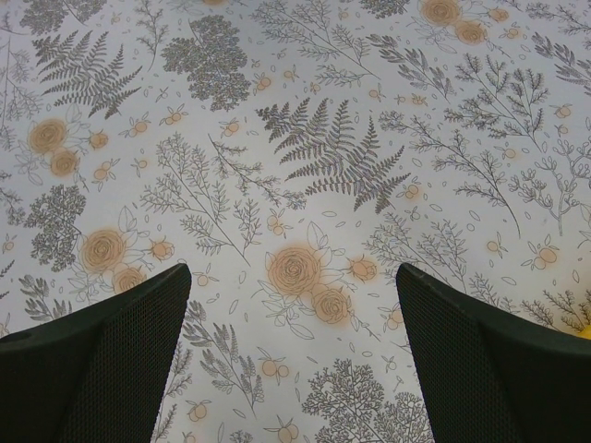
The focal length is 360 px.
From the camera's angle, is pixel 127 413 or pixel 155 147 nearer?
pixel 127 413

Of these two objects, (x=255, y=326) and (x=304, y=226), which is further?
(x=304, y=226)

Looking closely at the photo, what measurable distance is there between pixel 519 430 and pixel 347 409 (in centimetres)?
21.5

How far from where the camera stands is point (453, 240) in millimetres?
297

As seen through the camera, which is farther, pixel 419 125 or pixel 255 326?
pixel 419 125

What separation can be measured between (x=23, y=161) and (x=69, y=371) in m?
0.377

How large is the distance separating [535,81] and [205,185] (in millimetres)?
325

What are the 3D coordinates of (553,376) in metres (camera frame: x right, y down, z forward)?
(0.042, 0.025, 0.058)

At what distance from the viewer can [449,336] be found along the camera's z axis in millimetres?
99

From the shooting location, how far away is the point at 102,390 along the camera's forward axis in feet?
0.271

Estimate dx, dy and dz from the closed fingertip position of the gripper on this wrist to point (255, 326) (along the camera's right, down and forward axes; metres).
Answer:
(-0.031, 0.061, 0.138)

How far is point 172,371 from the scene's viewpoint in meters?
0.281

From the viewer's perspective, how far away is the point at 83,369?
0.247 feet

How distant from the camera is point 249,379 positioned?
274mm

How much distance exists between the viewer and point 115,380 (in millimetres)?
89

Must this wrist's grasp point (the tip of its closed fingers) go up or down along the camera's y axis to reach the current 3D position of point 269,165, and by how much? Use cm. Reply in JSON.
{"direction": "up", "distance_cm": 7.4}

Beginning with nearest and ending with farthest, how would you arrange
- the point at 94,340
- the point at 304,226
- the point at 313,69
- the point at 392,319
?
1. the point at 94,340
2. the point at 392,319
3. the point at 304,226
4. the point at 313,69

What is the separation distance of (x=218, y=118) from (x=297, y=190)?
112 mm

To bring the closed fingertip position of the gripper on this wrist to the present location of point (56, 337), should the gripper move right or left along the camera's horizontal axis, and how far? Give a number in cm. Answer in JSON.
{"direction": "left", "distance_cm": 4.9}

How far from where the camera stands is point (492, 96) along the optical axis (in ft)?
1.110

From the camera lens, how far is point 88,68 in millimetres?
390

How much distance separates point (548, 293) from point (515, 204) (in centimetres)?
7.5

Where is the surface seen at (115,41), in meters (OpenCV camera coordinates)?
(-0.201, -0.206, 0.400)

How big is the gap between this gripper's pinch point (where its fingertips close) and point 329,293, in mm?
148

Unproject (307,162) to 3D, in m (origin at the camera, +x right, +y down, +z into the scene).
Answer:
(0.010, -0.057, 0.331)

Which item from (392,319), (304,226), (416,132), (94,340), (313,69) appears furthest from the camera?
(313,69)

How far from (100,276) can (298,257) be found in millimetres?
173
